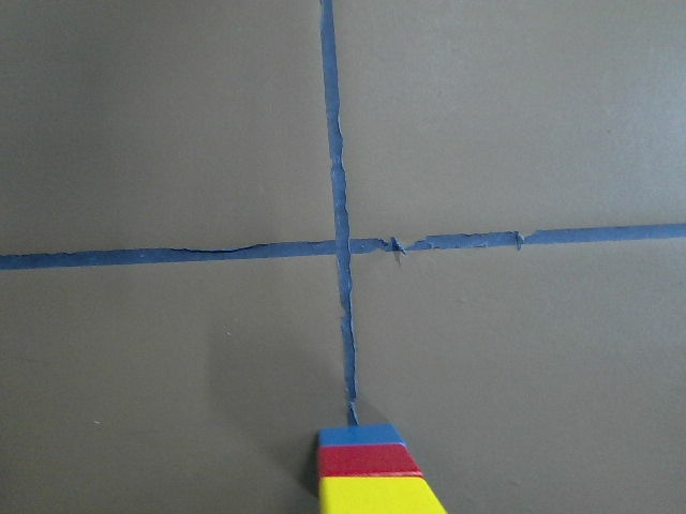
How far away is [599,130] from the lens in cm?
36.5

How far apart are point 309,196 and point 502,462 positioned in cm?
22.5

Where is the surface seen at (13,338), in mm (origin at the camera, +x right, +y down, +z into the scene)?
(-214, 51, 322)

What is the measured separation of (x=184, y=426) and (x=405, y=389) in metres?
0.15

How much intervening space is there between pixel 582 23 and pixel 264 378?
34.7cm

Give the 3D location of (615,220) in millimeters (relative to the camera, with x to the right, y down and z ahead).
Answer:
(197, -29, 361)

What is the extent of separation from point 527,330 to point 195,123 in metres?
0.27

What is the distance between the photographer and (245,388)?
0.33 metres

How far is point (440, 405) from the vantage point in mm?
340

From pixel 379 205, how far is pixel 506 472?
7.97 inches

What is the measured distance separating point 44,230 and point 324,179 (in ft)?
0.62

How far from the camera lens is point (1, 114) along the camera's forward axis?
33.3 centimetres

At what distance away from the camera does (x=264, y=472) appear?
0.33 metres

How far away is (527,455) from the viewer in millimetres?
341

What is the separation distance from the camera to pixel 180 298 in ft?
1.09

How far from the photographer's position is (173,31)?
13.63 inches

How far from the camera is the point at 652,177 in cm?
36.6

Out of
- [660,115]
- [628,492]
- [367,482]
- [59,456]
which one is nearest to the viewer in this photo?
[367,482]

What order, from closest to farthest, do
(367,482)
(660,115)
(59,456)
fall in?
(367,482)
(59,456)
(660,115)

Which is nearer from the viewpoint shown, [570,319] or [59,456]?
[59,456]

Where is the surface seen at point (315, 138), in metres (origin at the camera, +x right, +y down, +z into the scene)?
(-0.019, -0.085, 0.348)

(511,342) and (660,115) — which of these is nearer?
(511,342)

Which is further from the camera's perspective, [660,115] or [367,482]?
[660,115]
